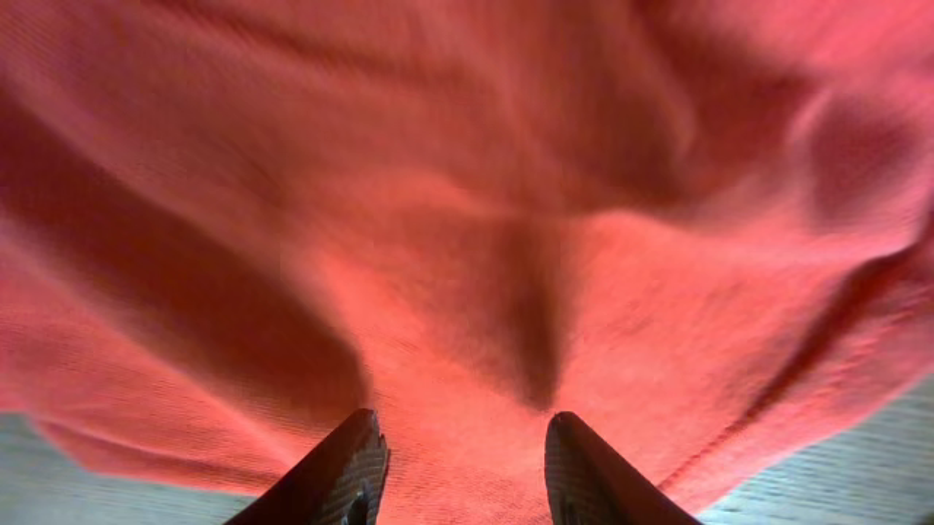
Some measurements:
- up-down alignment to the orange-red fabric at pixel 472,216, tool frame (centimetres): 4.4 up
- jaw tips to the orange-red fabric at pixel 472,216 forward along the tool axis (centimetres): 0.5
